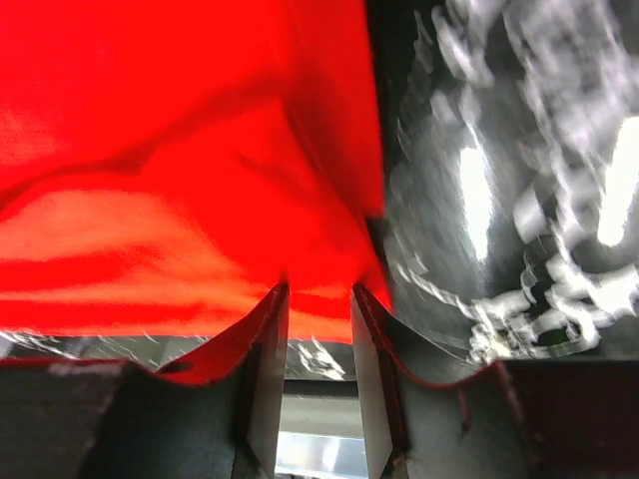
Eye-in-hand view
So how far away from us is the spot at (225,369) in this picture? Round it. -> 7 centimeters
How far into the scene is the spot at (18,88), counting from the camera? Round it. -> 9 centimeters
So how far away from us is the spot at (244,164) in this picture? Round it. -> 10 centimeters
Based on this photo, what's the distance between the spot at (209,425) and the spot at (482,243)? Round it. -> 10 centimeters
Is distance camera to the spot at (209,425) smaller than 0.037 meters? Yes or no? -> no
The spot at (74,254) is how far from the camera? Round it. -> 15 centimeters
